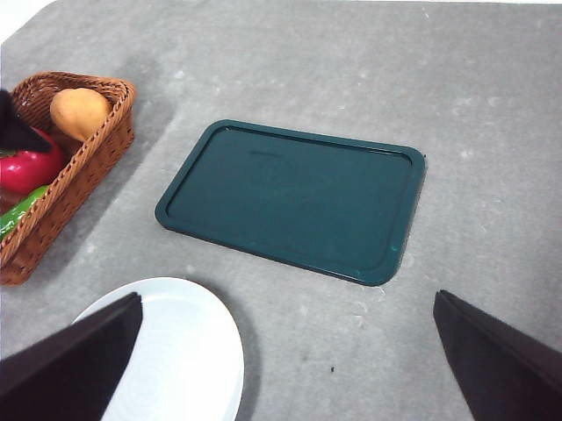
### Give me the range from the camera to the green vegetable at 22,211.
Somewhere near 43.4 cm.

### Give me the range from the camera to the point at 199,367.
Somewhere near 34.1 cm.

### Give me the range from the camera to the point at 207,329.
Somewhere near 35.7 cm.

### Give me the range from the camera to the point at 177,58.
Somewhere near 62.6 cm.

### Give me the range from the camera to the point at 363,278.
Somewhere near 35.5 cm.

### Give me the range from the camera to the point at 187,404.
Somewhere near 32.6 cm.

